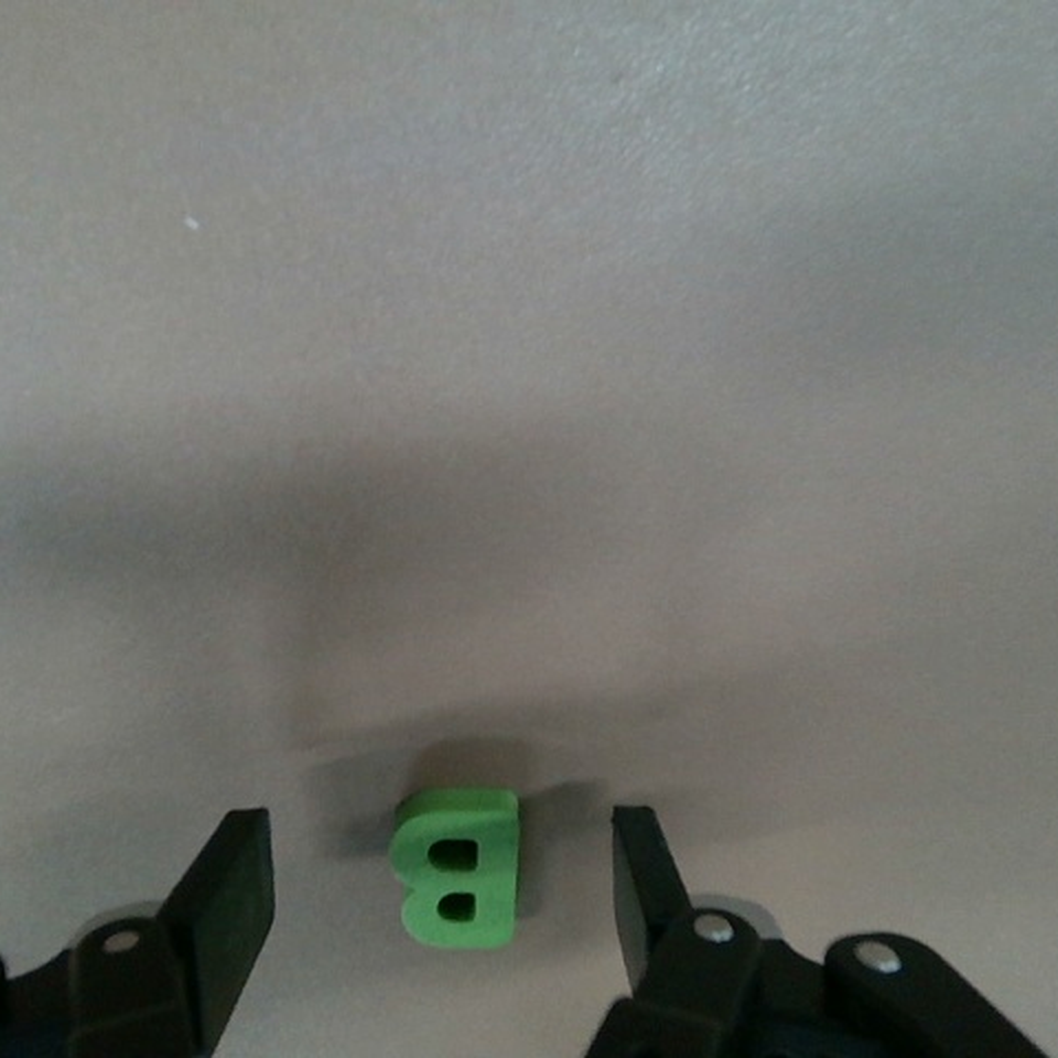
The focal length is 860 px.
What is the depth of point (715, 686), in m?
0.163
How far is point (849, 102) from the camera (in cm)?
13.8
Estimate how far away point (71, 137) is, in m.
0.135
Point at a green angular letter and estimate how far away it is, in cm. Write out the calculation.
Location: (455, 849)
Endpoints: (455, 790), (455, 946)
Span in pixels = 946 - 790 = 156 px
Real span: about 3.0 cm
Depth = focal length * real span / span in pixels = 860 * 3.0 / 156 = 16.5 cm
